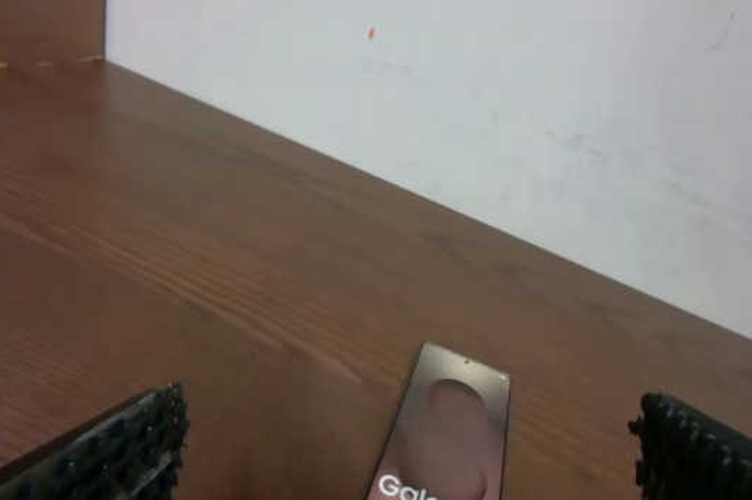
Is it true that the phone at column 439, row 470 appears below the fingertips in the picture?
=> yes
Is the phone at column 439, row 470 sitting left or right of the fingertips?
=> right
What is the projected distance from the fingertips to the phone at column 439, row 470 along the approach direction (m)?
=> roughly 0.12 m
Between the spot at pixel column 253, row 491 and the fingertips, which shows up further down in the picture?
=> the spot at pixel column 253, row 491
